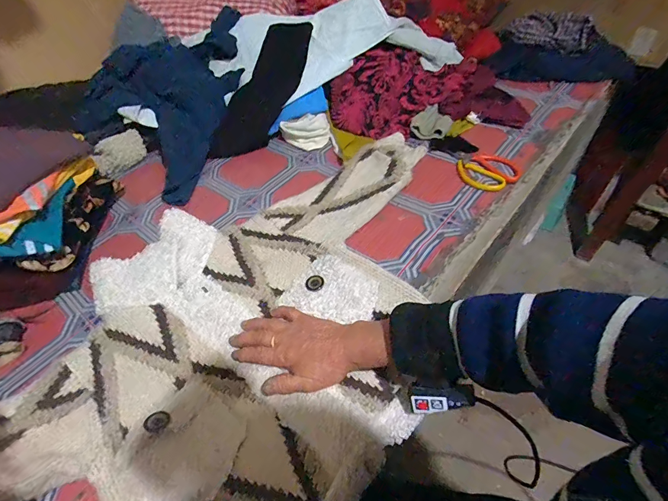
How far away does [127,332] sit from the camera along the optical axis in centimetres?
52.3

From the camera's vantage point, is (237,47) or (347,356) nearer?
(347,356)

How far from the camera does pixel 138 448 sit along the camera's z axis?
0.41m

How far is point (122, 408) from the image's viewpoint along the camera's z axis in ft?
1.45

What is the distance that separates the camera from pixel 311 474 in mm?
387

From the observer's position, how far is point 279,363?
1.480ft

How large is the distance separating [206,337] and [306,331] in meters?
0.14

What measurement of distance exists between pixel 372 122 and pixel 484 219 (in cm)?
35.2

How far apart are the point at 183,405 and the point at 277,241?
279 mm

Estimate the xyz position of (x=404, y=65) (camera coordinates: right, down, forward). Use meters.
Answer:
(0.167, -0.440, 0.869)

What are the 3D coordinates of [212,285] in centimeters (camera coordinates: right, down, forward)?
(-18.7, 5.4, 56.4)

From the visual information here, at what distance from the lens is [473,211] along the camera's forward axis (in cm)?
64.0

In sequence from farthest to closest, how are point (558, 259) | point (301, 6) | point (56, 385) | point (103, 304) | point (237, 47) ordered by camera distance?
point (301, 6), point (558, 259), point (237, 47), point (103, 304), point (56, 385)

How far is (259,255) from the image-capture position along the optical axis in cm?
59.8

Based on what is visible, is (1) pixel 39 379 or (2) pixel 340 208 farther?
(2) pixel 340 208

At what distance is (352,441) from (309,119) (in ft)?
2.17

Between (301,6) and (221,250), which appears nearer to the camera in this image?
(221,250)

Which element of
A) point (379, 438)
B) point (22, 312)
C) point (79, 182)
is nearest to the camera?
point (379, 438)

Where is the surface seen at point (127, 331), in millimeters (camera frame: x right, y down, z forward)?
(-296, 116, 523)

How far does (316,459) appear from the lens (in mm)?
394

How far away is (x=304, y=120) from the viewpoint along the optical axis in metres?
0.82

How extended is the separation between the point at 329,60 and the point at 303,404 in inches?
29.53

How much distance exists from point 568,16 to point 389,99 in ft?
1.66
